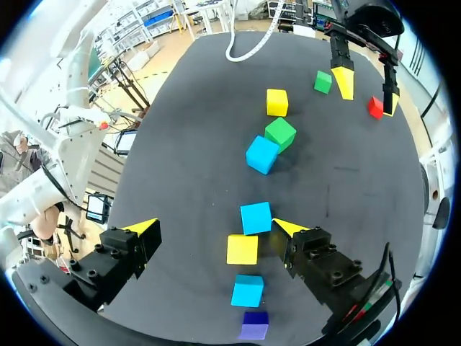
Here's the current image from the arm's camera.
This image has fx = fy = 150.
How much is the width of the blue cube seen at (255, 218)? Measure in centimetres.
My estimate is 3 centimetres.
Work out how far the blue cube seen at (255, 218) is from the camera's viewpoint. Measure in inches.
The depth is 6 inches.
